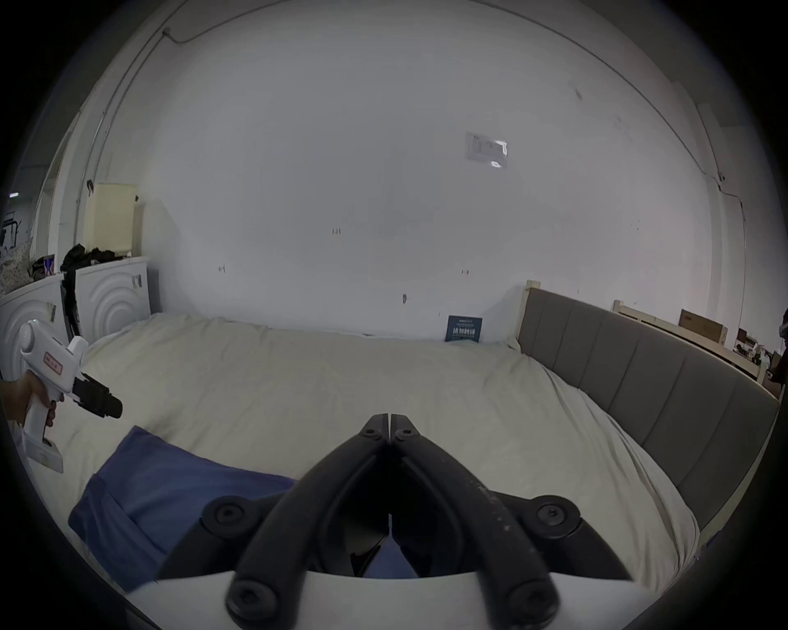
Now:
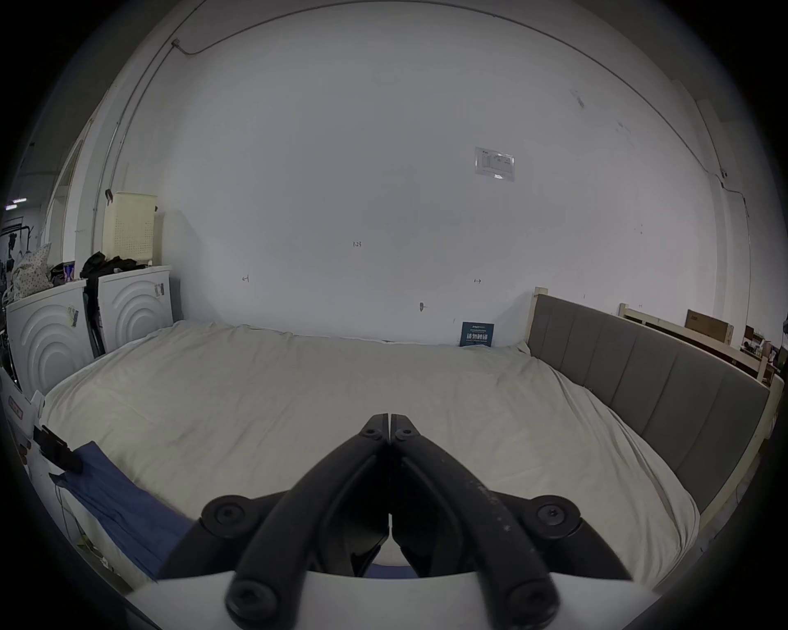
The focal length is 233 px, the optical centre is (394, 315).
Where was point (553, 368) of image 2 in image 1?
[545, 367]
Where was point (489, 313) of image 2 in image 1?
[476, 307]
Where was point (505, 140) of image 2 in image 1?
[498, 127]
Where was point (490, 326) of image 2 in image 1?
[478, 320]
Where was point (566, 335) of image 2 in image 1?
[560, 332]
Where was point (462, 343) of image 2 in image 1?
[447, 338]
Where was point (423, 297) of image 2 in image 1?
[407, 289]
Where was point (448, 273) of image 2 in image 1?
[434, 264]
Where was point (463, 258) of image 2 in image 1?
[450, 247]
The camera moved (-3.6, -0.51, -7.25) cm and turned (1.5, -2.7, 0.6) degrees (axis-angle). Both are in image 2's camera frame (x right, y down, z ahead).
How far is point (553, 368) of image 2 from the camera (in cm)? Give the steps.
In image 1: (545, 367)
Lens distortion: too large to triangulate
Depth by eye ~ 81.2 cm
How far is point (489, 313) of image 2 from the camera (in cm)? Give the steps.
In image 1: (476, 307)
Lens distortion: small
Without the rotation = (476, 307) rotated by (-1.5, 2.7, -0.6) degrees = (488, 312)
Parallax in x = 488 - 489 = -1 px, too small to triangulate
Depth by eye ~ 115.8 cm
